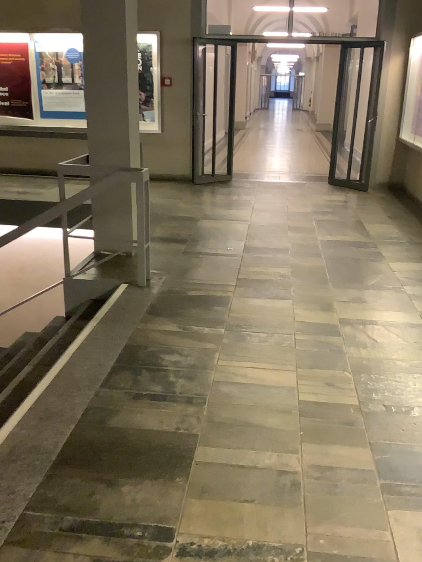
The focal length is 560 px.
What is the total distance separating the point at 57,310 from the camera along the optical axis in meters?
4.62

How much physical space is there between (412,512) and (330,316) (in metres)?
1.93

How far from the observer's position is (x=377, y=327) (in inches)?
149

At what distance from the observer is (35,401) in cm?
281

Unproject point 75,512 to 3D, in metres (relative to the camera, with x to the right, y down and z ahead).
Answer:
(-0.50, 0.85, 2.08)

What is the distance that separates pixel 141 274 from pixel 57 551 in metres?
2.75

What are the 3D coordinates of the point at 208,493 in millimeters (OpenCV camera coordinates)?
(-11, 833, 2195)

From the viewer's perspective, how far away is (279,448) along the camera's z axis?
8.14 ft

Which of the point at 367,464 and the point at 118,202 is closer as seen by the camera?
the point at 367,464

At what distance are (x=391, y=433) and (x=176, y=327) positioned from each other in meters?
1.60

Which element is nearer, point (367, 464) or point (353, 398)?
point (367, 464)

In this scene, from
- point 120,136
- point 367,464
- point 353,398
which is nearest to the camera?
point 367,464

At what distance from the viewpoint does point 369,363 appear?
10.7ft

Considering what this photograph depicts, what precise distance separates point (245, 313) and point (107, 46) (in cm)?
254

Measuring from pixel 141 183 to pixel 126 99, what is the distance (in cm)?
87

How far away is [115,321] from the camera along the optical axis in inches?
149

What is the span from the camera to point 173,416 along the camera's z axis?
2.70 meters

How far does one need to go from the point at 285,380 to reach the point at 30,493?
1.45 m

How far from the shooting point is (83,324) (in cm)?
390

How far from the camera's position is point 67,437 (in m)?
2.51

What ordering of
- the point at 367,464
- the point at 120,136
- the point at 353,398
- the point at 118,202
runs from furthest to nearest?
the point at 120,136 → the point at 118,202 → the point at 353,398 → the point at 367,464

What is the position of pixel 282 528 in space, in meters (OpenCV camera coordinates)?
(0.26, 0.89, 2.02)
